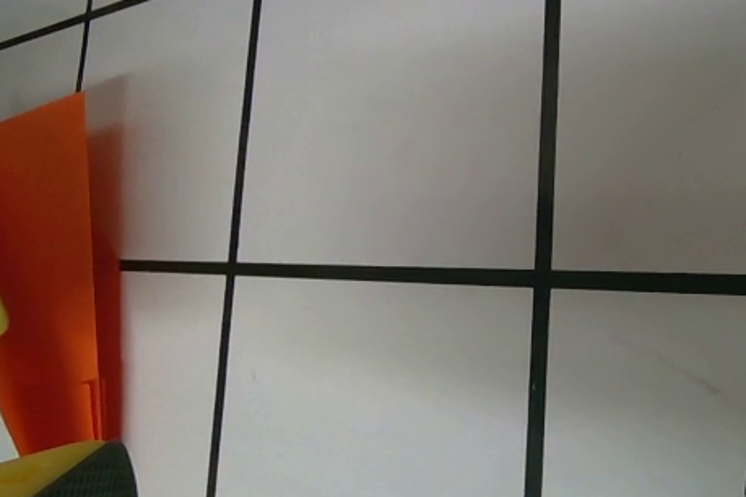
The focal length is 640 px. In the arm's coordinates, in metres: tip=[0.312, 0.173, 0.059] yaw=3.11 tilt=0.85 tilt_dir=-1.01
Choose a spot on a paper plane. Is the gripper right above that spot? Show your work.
Paper plane: at (28, 276)
Going straight down, the gripper lands at: (565, 440)
Gap right in the picture ≈ -0.196 m
Gap up in the picture ≈ 0.050 m
Picture right, in the arm's axes = (cos(yaw), sin(yaw)) = (cos(3.11), sin(3.11)) = (-1.000, 0.032)
Picture up, in the arm's axes = (-sin(yaw), cos(yaw)) = (-0.032, -1.000)
Move = gap right · picture right + gap up · picture up = -0.196 · (-1.000, 0.032) + 0.050 · (-0.032, -1.000) = (0.194, -0.056) m
Target = tip + move = (0.312, 0.173) + (0.194, -0.056) = (0.506, 0.117) m
Length of the move = √(0.194² + (-0.056)²) = 0.202 m
Lined up (within 0.02 m)? 0.202 ≥ 0.02, so no
